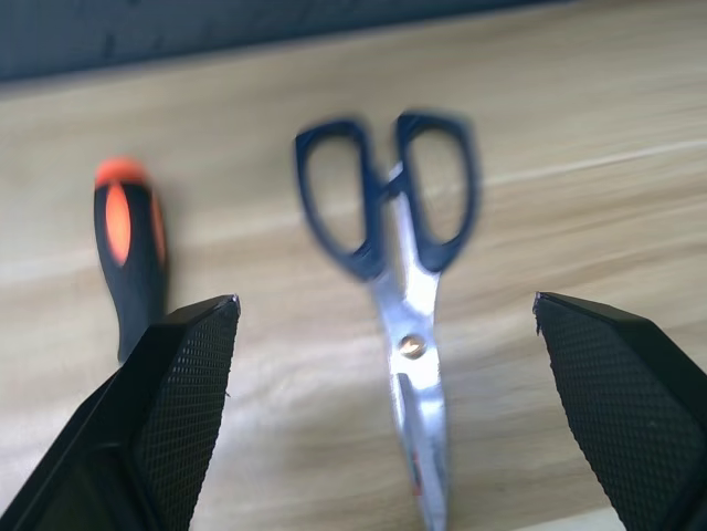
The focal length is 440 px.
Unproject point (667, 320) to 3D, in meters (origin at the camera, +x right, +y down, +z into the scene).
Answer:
(0.140, 0.024, 0.192)

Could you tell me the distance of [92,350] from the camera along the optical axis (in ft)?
0.622

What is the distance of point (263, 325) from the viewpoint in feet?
0.633

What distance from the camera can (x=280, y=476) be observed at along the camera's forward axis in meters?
0.172

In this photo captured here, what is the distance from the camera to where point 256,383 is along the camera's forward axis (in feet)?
0.605

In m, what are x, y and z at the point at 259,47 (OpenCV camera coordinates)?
(-0.054, -0.127, 0.249)

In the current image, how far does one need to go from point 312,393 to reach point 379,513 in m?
0.053

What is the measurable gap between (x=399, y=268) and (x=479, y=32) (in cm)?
15.4

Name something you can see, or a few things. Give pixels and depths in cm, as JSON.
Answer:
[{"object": "scissors", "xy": [402, 256], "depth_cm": 20.3}, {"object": "orange-and-black screwdriver", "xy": [132, 249], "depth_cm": 18.5}]

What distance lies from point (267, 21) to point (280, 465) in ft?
0.743

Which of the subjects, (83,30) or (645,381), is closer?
(645,381)

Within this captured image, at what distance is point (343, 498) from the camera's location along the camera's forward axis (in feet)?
0.555

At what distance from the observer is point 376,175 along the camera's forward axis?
0.217 meters

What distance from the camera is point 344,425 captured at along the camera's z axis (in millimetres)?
178

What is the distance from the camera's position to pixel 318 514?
0.167 meters

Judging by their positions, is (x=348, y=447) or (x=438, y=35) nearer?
(x=348, y=447)

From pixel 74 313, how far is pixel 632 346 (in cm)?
21.2

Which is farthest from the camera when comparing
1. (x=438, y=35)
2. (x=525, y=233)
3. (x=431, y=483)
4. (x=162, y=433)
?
(x=438, y=35)
